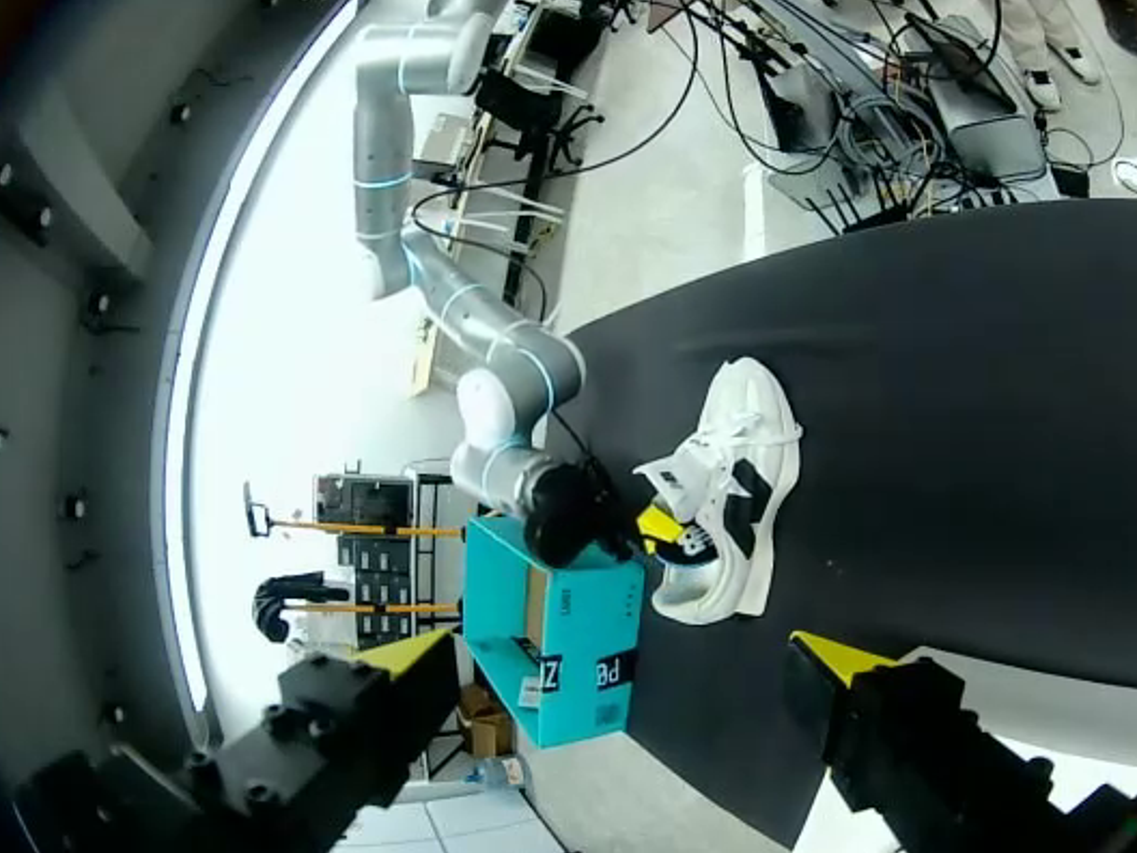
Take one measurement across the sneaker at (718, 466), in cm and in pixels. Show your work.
Physical size ≈ 28.2 cm
Endpoints: (680, 621), (745, 358)
Apparent size = sqrt((745 - 680)^2 + (621 - 358)^2) = 271 px
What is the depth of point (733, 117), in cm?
90.5
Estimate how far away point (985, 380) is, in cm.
28.1
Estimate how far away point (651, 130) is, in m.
2.005
